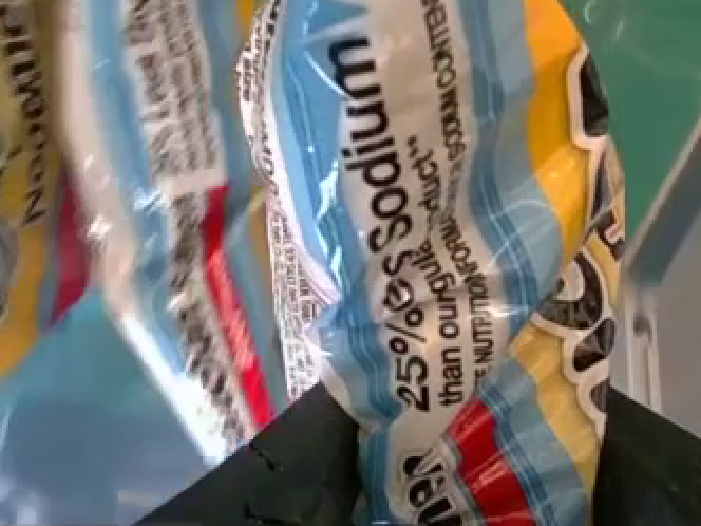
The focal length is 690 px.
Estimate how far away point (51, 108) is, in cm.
13.2
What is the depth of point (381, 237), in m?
0.07
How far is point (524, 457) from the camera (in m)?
0.07
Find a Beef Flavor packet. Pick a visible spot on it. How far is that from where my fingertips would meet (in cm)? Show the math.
Where the fingertips would meet: pixel (457, 388), depth ≈ 11.0 cm
Beef Flavor packet: pixel (427, 113), depth ≈ 6.6 cm
Forward = object depth − fingertip depth = 6.6 − 11.0 = -4.4 cm
Right of the fingertips ≈ -0.7 cm
Down from the fingertips ≈ -3.4 cm
Straight-line distance = √(forward² + right² + down²) = √((-4.4)² + (-0.7)² + (-3.4)²) = 5.6 cm
